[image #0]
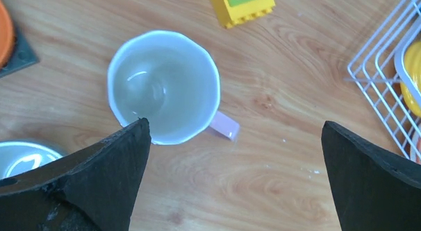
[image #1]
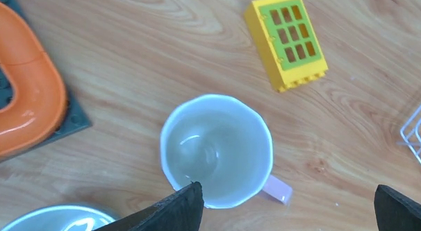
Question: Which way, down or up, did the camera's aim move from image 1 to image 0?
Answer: Down

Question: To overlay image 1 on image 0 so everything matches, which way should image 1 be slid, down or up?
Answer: Up

